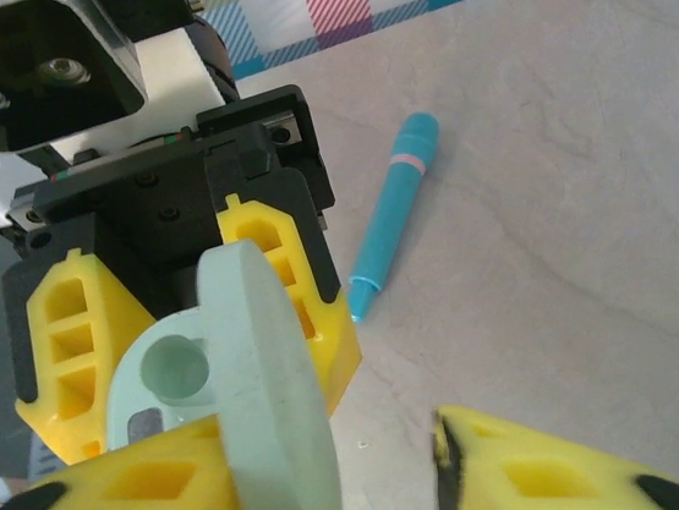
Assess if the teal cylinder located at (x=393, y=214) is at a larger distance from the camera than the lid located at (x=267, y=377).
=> Yes
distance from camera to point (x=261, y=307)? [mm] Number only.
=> 79
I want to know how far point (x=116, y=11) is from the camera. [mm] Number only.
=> 102
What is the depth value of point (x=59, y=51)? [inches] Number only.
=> 3.6
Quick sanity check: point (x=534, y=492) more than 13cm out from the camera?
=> No
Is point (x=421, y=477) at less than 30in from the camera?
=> Yes
